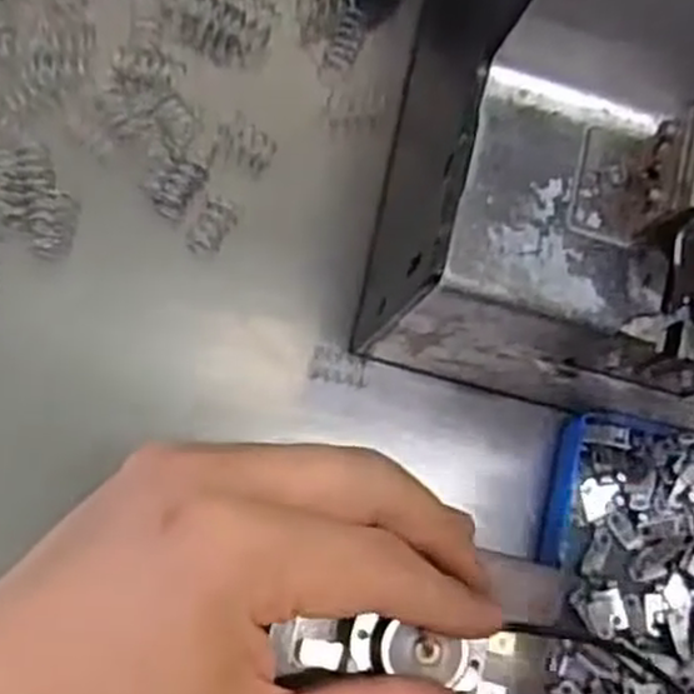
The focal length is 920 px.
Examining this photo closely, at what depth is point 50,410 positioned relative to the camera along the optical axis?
29.2 cm

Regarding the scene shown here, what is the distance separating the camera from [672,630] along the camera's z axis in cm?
28.6

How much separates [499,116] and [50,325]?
15.1 cm

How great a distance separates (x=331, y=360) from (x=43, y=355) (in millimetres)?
93

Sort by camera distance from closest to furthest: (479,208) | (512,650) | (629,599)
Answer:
(479,208) < (512,650) < (629,599)

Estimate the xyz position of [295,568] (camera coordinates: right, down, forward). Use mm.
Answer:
(-11, 48, 194)

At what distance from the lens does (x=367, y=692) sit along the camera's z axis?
221 mm

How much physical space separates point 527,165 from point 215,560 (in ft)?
0.382

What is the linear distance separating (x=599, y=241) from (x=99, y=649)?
0.148 m

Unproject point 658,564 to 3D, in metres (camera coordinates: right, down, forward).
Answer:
(0.096, 0.069, 0.291)

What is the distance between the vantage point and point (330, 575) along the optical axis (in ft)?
0.653

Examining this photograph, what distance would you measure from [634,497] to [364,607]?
121 mm

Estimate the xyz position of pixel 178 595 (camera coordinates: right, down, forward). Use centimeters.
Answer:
(-3.5, 5.2, 18.5)

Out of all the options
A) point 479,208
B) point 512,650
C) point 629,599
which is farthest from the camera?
point 629,599

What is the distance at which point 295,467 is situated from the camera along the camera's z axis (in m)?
0.214

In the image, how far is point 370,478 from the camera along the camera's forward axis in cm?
22.1

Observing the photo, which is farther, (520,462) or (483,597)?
(520,462)

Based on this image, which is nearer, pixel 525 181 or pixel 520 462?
pixel 525 181

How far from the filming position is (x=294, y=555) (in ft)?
0.633

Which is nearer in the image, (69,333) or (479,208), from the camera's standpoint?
(479,208)

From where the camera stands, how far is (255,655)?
0.673ft

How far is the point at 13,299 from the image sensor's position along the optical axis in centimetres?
28.0
